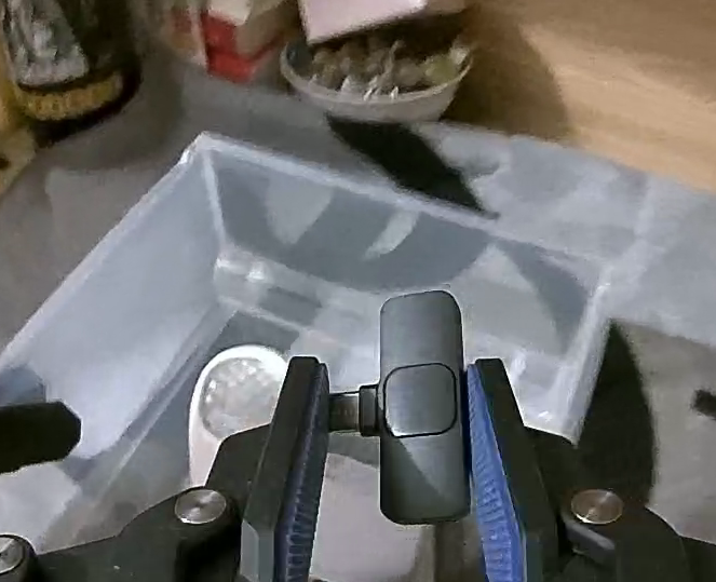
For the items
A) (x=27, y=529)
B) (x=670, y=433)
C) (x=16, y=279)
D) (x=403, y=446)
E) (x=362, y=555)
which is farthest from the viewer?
(x=16, y=279)

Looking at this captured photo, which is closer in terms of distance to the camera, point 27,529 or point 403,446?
point 403,446

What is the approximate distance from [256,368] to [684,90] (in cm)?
28.7

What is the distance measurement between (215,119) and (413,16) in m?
0.123

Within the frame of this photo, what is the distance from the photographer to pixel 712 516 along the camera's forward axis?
216 millimetres

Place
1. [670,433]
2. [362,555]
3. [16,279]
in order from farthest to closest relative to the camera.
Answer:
[16,279] > [670,433] > [362,555]

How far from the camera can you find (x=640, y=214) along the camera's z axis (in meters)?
0.322

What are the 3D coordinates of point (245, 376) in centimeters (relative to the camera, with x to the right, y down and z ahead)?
(-3.8, 2.9, 22.1)

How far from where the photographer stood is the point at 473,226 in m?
0.218

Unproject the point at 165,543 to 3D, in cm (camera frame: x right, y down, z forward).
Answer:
(-2.3, 3.1, 7.5)

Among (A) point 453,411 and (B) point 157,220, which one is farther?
(B) point 157,220

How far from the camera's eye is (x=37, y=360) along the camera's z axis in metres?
0.191

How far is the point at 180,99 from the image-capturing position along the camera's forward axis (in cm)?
35.9

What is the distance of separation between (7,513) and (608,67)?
1.241ft

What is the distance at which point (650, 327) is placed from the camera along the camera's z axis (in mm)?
276

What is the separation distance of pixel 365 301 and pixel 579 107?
8.08 inches

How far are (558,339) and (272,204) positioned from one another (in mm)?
119

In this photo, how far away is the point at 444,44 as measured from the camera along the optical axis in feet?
1.162

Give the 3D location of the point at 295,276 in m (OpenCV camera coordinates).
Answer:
(-0.026, -0.006, 0.280)

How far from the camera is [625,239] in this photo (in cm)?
31.0

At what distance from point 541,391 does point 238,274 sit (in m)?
0.135

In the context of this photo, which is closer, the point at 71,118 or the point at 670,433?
the point at 670,433

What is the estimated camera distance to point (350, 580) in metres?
0.170
